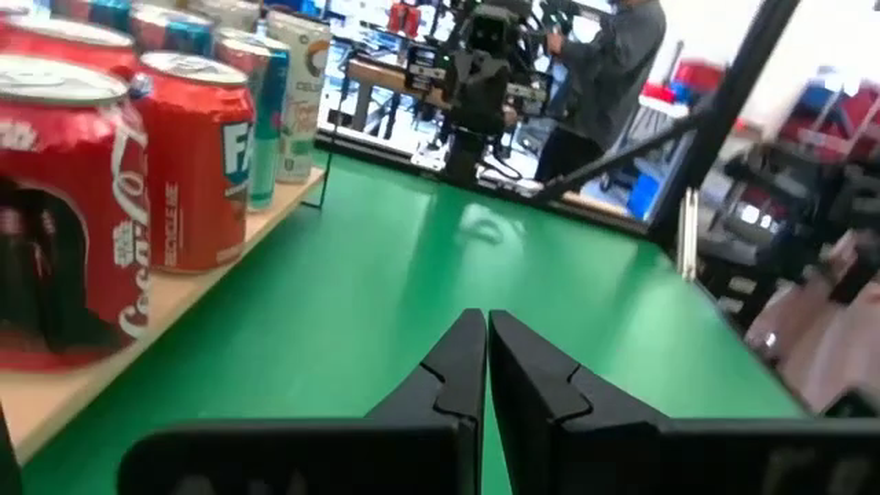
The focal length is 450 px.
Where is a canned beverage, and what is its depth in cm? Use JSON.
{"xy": [74, 233], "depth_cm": 16.3}
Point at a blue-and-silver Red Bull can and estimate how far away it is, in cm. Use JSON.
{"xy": [169, 29], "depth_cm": 31.0}
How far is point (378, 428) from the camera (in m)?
0.035
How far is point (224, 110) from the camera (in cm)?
23.7
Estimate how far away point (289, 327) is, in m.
0.332
